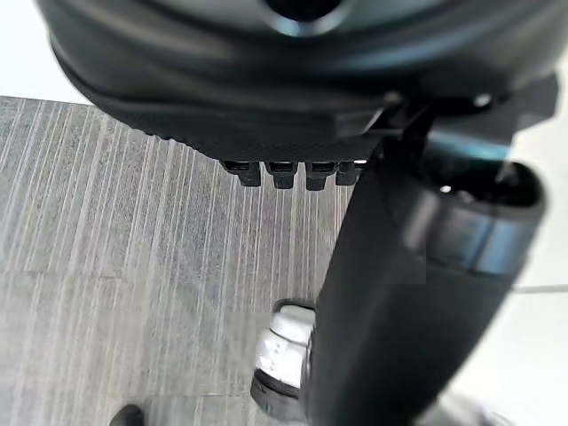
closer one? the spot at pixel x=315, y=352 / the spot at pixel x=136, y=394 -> spot at pixel x=315, y=352
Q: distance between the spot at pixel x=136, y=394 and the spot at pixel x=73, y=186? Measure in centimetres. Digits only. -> 46.6
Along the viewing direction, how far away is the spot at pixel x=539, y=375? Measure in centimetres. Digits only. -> 31.7
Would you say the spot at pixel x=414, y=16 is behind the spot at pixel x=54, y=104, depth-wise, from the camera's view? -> No.
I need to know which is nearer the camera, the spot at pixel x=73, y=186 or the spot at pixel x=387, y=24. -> spot at pixel x=387, y=24
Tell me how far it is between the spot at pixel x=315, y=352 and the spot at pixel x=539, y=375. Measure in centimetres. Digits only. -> 39.4
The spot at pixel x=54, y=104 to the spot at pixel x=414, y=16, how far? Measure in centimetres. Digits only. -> 88.2
